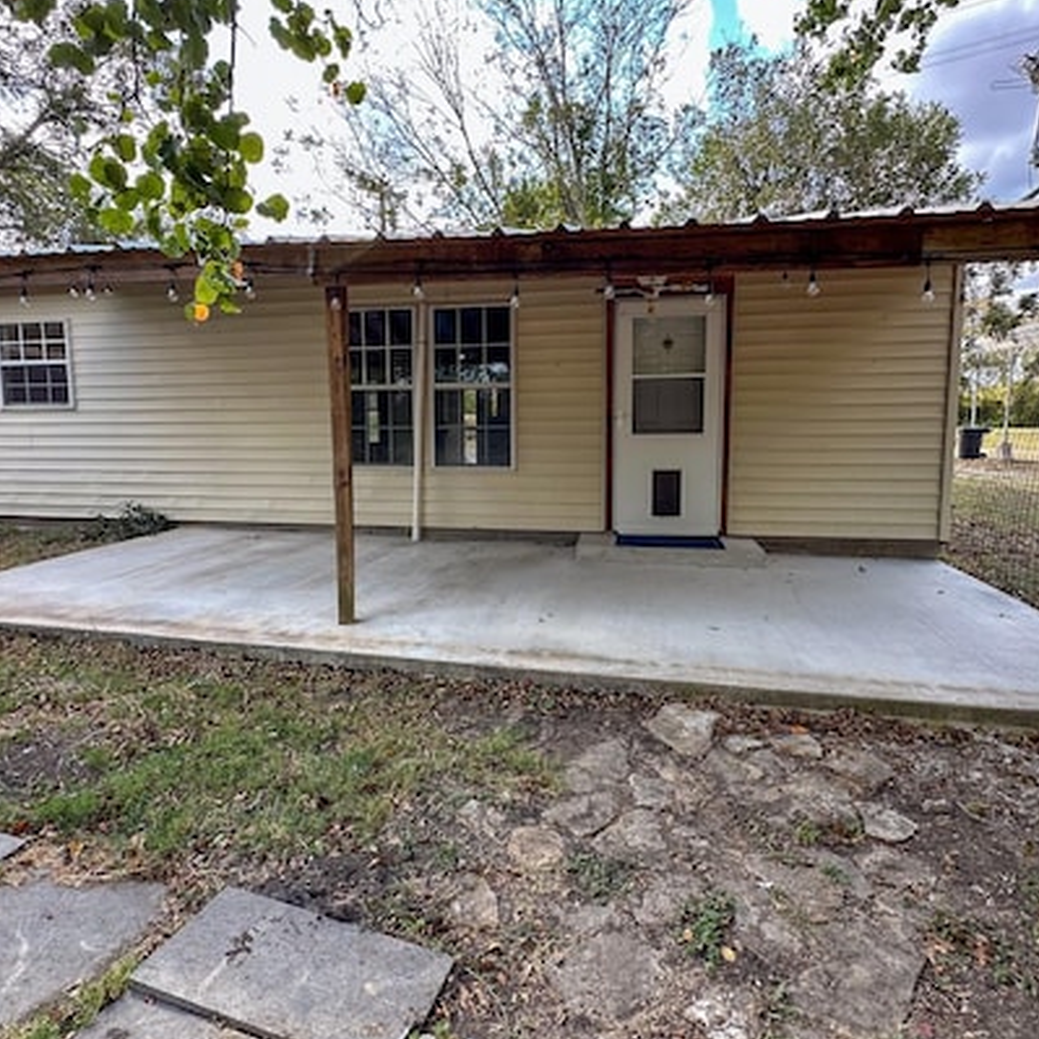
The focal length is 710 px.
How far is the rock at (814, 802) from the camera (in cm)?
246.9
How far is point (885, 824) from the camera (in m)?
2.344
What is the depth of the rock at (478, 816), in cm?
236.7
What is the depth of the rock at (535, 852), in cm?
222.5
